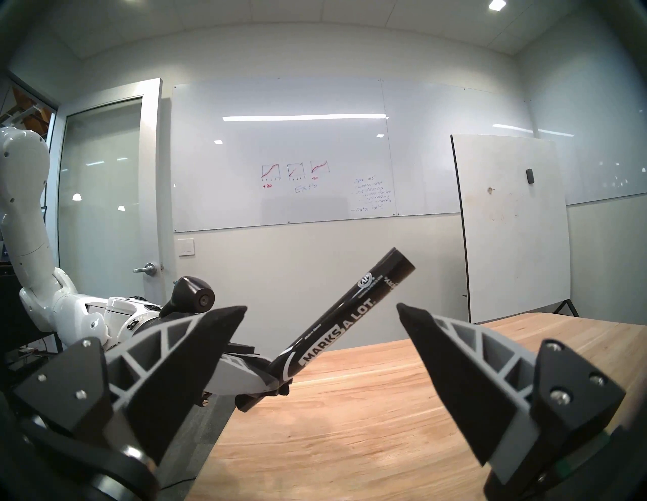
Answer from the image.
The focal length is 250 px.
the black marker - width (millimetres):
17
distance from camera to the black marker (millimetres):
144
